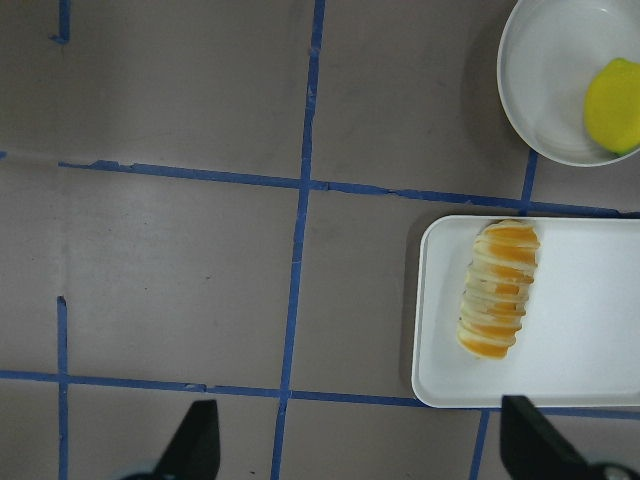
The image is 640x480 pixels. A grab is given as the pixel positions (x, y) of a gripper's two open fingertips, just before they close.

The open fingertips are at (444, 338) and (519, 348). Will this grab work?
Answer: No

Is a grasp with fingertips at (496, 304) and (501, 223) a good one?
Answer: No

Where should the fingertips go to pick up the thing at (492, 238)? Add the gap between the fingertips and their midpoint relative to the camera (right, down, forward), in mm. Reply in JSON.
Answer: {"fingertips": [[456, 279], [531, 291]], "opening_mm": 86, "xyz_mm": [182, 53, 500]}

